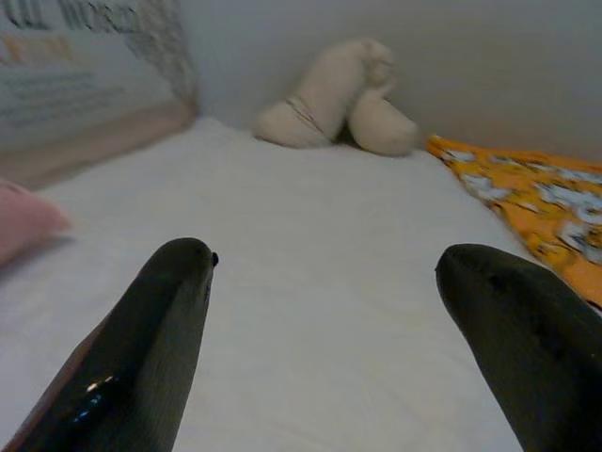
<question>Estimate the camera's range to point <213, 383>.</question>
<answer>Roughly 33.0 centimetres</answer>
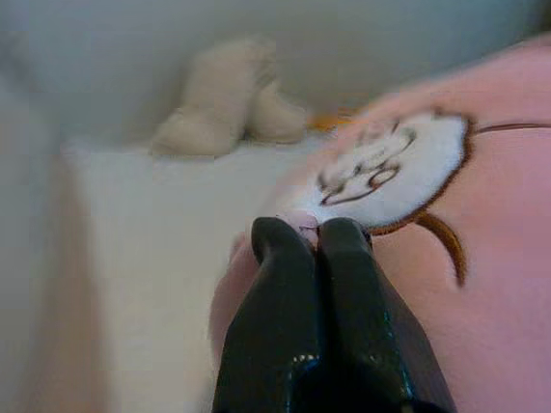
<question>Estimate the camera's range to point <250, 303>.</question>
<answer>Roughly 6.9 centimetres</answer>
